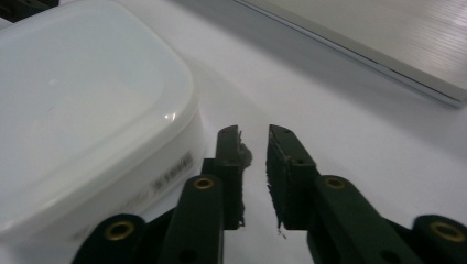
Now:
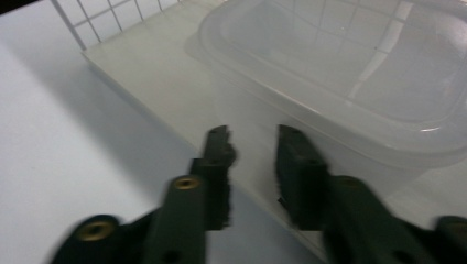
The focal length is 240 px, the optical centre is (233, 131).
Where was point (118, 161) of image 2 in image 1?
[171, 0]
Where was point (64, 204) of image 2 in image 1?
[142, 17]
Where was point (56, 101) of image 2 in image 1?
out of view
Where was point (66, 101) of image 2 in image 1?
out of view
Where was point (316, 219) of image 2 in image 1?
on the gripper
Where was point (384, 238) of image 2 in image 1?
on the gripper
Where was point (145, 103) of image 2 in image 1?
out of view
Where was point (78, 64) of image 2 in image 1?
out of view
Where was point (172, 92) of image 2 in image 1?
out of view
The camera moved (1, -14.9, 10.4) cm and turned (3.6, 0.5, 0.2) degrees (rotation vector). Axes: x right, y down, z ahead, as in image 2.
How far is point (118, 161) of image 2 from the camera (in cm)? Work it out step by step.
Match in image 1: (171, 0)
Lens distortion: small
Without the rotation = (171, 0) rotated by (-3.6, -0.5, -0.2) degrees = (170, 19)
Disparity in y = 19 - 161 = -142 px
Pixels from centre = 19 - 131 = -112 px
Depth = (focal length * move down - pixels from centre * move ahead) / disparity = (240 * (-14.9) - (-112) * 10.4) / (-142) = (-3576 - (-1164.8)) / (-142) = -2411.2 / (-142) = 17.0 cm
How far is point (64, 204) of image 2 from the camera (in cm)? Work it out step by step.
Match in image 1: (142, 17)
Lens distortion: small
Without the rotation = (142, 17) rotated by (-3.6, -0.5, -0.2) degrees = (142, 35)
Disparity in y = 35 - 204 = -169 px
Pixels from centre = 35 - 131 = -96 px
Depth = (focal length * move down - pixels from centre * move ahead) / disparity = (240 * (-14.9) - (-96) * 10.4) / (-169) = (-3576 - (-998.4)) / (-169) = -2577.6 / (-169) = 15.3 cm
